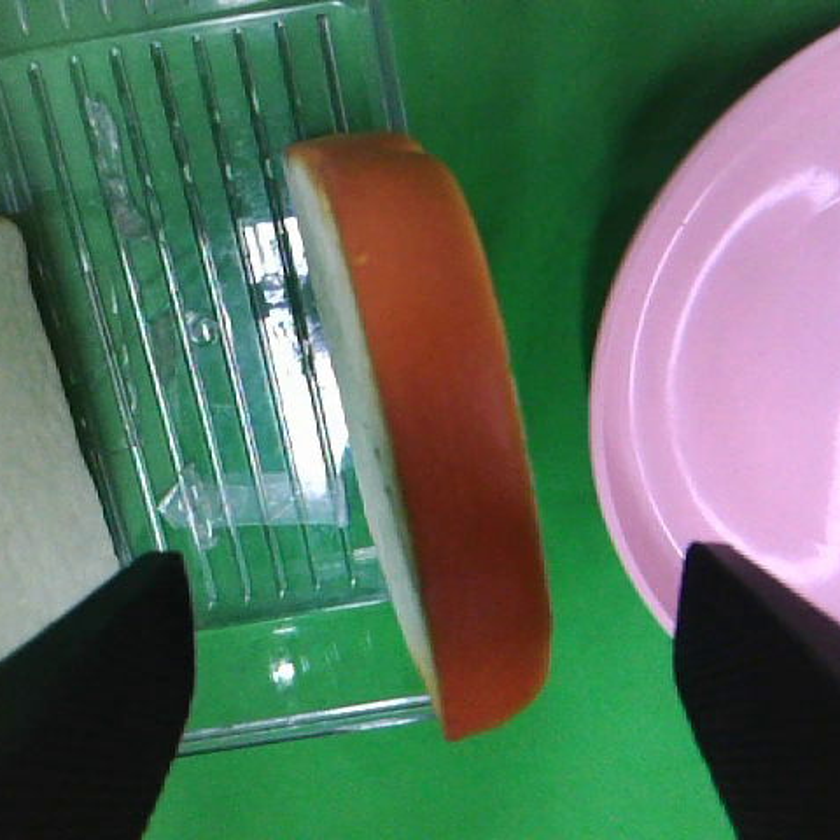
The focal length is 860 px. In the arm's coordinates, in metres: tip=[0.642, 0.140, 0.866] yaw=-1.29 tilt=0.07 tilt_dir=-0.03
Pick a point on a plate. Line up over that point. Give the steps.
Plate: at (795, 368)
Spot straight below the gripper: (432, 608)
Gap right in the image ≈ 0.108 m
Gap up in the image ≈ 0.000 m
Image right, in the arm's axes = (cos(yaw), sin(yaw)) = (cos(-1.29), sin(-1.29)) = (0.277, -0.961)
Image up, in the arm's axes = (-sin(yaw), cos(yaw)) = (0.961, 0.277)
Move = gap right × image right + gap up × image up = 0.108 × (0.277, -0.961) + 0.000 × (0.961, 0.277) = (0.030, -0.104) m
New position = tip + move = (0.642, 0.140) + (0.030, -0.104) = (0.672, 0.036) m
Distance to move = √(0.030² + (-0.104)²) = 0.108 m
Already lined up (within 0.02 m)? 0.108 ≥ 0.02, so no
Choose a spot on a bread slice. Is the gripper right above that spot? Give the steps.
Bread slice: at (410, 315)
Spot straight below the gripper: (432, 608)
Gap right in the image ≈ -0.003 m
Gap up in the image ≈ 0.041 m
Image right, in the arm's axes = (cos(yaw), sin(yaw)) = (cos(-1.29), sin(-1.29)) = (0.277, -0.961)
Image up, in the arm's axes = (-sin(yaw), cos(yaw)) = (0.961, 0.277)
Move = gap right × image right + gap up × image up = -0.003 × (0.277, -0.961) + 0.041 × (0.961, 0.277) = (0.039, 0.014) m
New position = tip + move = (0.642, 0.140) + (0.039, 0.014) = (0.681, 0.154) m
Distance to move = √(0.039² + 0.014²) = 0.041 m
Lined up (within 0.02 m)? 0.041 ≥ 0.02, so no
